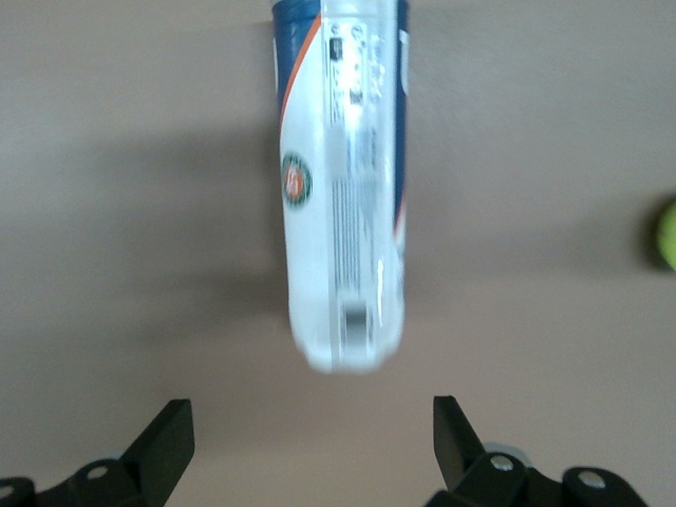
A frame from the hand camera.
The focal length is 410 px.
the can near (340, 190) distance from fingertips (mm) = 107
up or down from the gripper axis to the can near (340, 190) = up
